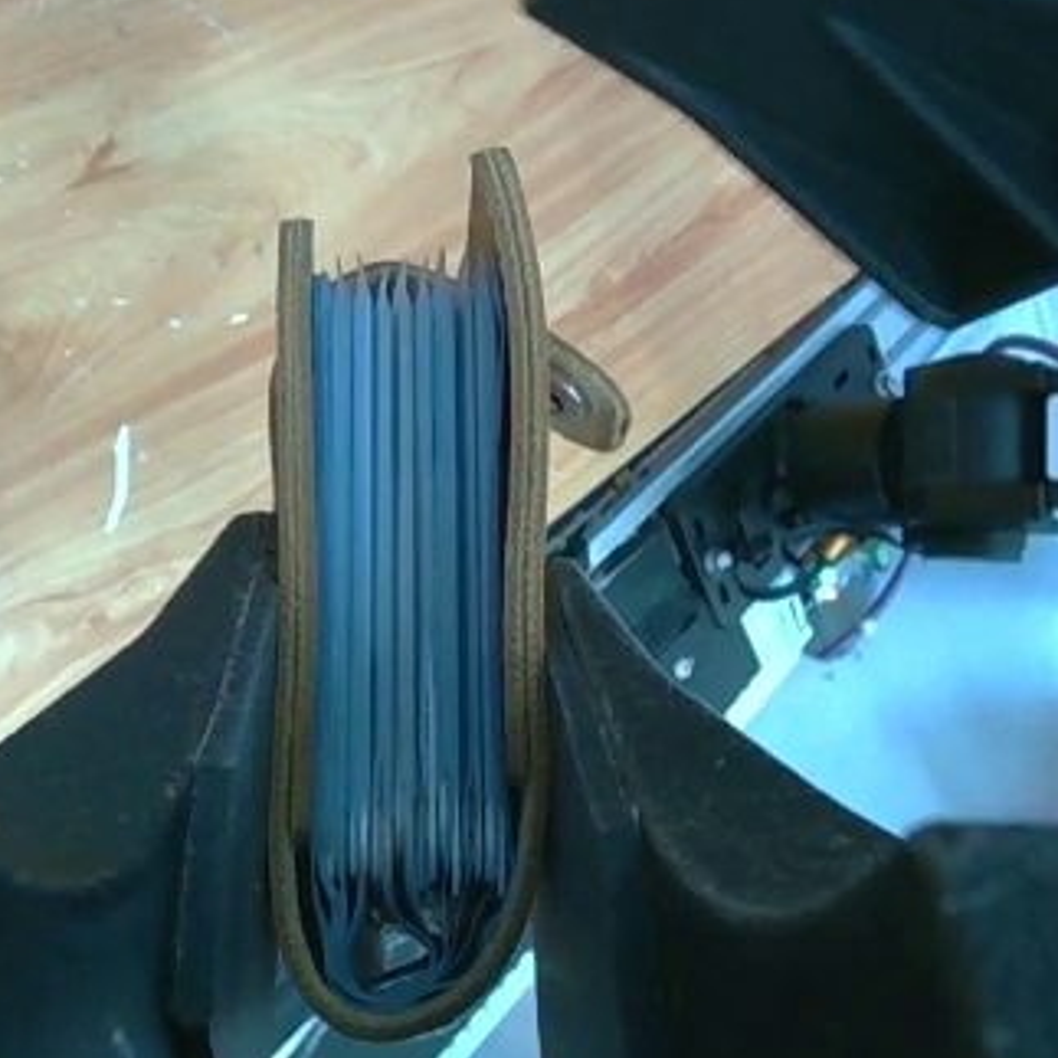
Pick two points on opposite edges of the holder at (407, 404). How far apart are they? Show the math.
Actual size ≈ 6.2 cm
Edges: (448, 270), (448, 1026)
Apparent size = 1026 − 270 = 756 px
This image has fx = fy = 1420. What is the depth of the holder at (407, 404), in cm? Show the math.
Depth = focal length × actual size ÷ apparent size = 1420 × 6.2 ÷ 756 = 11.6 cm
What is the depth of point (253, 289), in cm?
49.0
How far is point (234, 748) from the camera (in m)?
0.092
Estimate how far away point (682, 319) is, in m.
0.659
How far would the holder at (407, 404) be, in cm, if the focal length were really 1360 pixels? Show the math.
Depth = focal length × actual size ÷ apparent size = 1360 × 6.2 ÷ 756 = 11.2 cm
